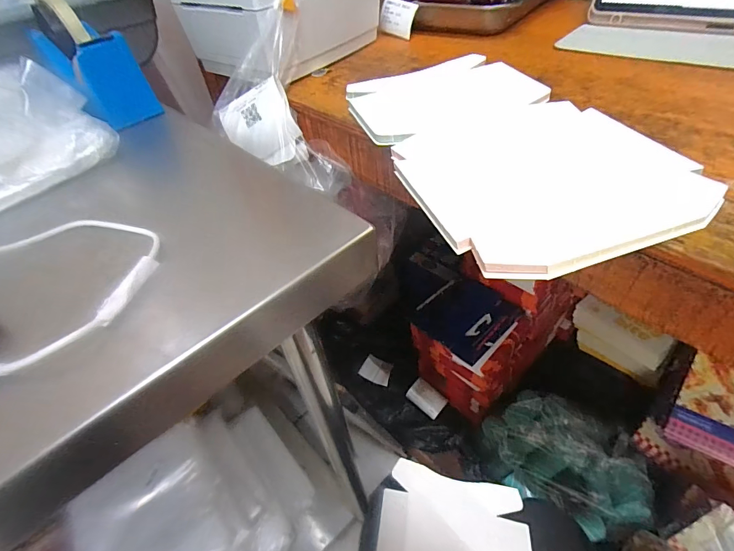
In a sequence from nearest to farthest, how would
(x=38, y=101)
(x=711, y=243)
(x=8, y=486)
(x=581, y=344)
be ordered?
(x=8, y=486)
(x=711, y=243)
(x=38, y=101)
(x=581, y=344)

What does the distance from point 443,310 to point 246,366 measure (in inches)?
27.61

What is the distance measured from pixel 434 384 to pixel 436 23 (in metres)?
0.700

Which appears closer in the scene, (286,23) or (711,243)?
(711,243)

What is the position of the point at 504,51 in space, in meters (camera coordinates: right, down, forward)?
(0.170, -0.280, 0.489)

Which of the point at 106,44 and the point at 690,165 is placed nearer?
the point at 690,165

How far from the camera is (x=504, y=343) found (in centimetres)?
73.2

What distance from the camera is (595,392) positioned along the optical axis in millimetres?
931

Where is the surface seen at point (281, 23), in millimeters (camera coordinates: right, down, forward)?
(-94, -276, 420)

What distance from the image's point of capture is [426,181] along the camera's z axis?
293 millimetres

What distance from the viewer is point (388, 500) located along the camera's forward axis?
45.8 centimetres

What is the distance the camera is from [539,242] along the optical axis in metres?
0.241

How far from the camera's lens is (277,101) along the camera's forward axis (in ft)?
1.417

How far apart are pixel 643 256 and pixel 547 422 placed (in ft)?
2.126

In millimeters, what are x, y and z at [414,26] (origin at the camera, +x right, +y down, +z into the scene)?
(66, -355, 554)

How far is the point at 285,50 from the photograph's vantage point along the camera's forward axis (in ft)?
1.432

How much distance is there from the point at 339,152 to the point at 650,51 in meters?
0.372

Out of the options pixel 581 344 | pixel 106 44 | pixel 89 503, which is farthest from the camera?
pixel 581 344

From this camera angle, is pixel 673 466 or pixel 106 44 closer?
pixel 106 44

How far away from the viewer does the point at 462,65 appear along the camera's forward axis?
0.452 metres

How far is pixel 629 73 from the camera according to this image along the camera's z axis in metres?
0.413

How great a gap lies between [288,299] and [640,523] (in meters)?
0.797

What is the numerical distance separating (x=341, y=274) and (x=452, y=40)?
17.99 inches
